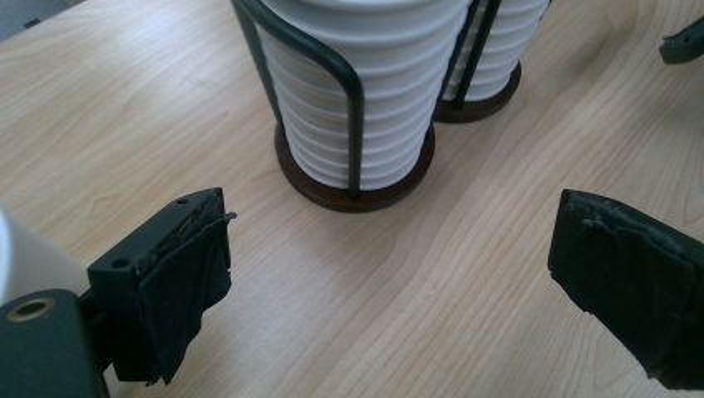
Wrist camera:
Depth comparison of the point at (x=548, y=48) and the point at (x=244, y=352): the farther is the point at (x=548, y=48).
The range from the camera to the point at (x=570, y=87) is 27.9 centimetres.
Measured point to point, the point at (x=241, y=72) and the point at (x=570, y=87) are 25.7 centimetres apart.
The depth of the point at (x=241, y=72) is 28.0 centimetres.
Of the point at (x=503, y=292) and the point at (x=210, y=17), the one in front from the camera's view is the point at (x=503, y=292).
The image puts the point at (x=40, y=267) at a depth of 11.1 centimetres.
